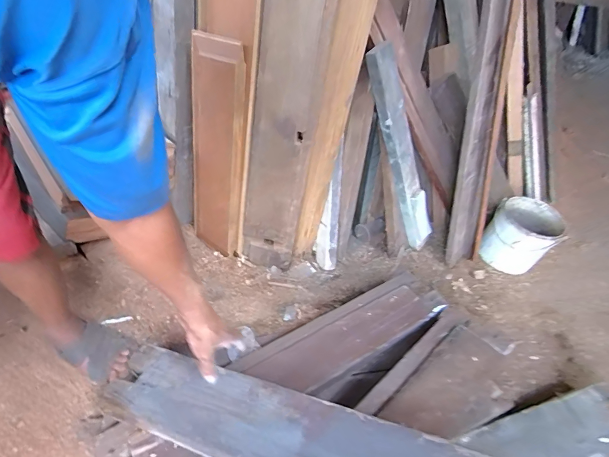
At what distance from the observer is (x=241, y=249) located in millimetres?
1070

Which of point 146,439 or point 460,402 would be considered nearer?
point 146,439

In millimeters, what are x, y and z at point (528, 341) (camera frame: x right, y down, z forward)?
(612, 310, 1035)

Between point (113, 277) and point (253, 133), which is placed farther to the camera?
point (113, 277)

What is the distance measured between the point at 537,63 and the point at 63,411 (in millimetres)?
1524

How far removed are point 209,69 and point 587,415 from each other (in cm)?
113.1

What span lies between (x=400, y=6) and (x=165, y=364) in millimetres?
1066

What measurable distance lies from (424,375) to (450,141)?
71.7cm

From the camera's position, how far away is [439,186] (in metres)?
1.175

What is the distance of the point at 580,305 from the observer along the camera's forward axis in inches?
46.20

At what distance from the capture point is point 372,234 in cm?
128.1

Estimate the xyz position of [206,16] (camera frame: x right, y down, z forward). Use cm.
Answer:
(-23.2, -49.8, 81.4)

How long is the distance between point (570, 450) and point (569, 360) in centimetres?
33.1

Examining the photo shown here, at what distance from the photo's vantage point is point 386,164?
1038 millimetres

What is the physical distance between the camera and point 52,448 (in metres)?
0.662

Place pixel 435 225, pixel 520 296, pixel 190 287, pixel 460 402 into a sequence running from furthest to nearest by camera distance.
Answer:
pixel 435 225 → pixel 520 296 → pixel 460 402 → pixel 190 287

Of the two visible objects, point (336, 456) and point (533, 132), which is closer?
point (336, 456)

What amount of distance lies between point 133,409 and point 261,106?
0.680 metres

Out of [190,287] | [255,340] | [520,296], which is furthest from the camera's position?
[520,296]

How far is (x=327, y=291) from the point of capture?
1.061m

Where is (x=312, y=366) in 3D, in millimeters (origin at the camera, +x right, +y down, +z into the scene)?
(14, 303, 782)

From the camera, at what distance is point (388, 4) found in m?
0.871

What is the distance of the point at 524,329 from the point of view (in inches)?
40.88
